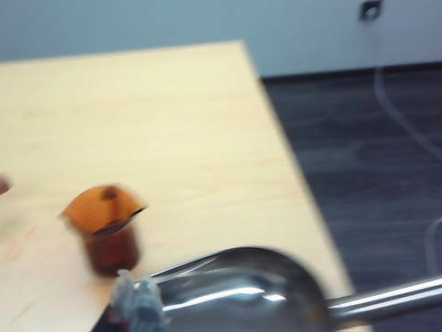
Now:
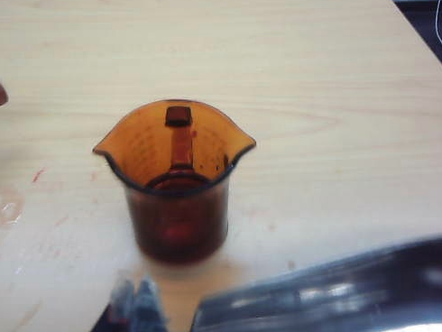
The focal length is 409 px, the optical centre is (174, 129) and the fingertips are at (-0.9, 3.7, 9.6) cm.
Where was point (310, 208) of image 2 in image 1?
[189, 241]
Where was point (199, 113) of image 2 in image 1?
[119, 192]
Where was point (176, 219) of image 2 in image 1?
[108, 250]
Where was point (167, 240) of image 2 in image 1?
[104, 262]
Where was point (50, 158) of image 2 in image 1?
[38, 221]
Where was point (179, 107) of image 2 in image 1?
[109, 189]
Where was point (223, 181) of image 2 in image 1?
[127, 226]
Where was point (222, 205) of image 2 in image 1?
[132, 240]
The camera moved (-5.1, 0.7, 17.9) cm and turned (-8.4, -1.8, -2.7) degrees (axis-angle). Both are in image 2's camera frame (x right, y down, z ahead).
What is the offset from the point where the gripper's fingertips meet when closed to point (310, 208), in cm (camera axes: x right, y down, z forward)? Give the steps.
Same point in image 1: (189, 241)
Lens distortion: small
With the camera's turn undone = (189, 241) rotated by (8.4, 1.8, 2.7) degrees = (198, 180)
Shift in x = 198 − 310 = -112 px
Pixels from centre = 198 − 174 = 24 px
Depth = (focal length × move right − pixels from centre × move ahead) / shift = (409 × (-5.1) − 24 × 17.9) / (-112) = (-2085.9 − 429.6) / (-112) = -2515.5 / (-112) = 22.5 cm
Right of the camera = (x − centre x) × depth / focal length = (310 − 174) × 22.5 / 409 = 7.5 cm
Down from the camera = (y − centre y) × depth / focal length = (208 − 129) × 22.5 / 409 = 4.3 cm
From the fingertips = (right, down, depth) − fingertips = (7.5, 4.3, 22.5) − (-0.9, 3.7, 9.6) = (8.4, 0.6, 12.9) cm
Between the fingers? no
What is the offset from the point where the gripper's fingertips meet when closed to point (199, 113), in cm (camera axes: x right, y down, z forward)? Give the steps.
Same point in image 1: (119, 192)
Lens distortion: small
With the camera's turn undone = (119, 192) rotated by (8.4, 1.8, 2.7) degrees = (131, 129)
Shift in x = 131 − 199 = -68 px
Pixels from centre = 131 − 174 = -43 px
Depth = (focal length × move right − pixels from centre × move ahead) / shift = (409 × (-5.1) − (-43) × 17.9) / (-68) = (-2085.9 − (-769.7)) / (-68) = -1316.2 / (-68) = 19.4 cm
Right of the camera = (x − centre x) × depth / focal length = (199 − 174) × 19.4 / 409 = 1.2 cm
Down from the camera = (y − centre y) × depth / focal length = (113 − 129) × 19.4 / 409 = -0.8 cm
From the fingertips = (right, down, depth) − fingertips = (1.2, -0.8, 19.4) − (-0.9, 3.7, 9.6) = (2.1, -4.5, 9.8) cm
Between the fingers? no
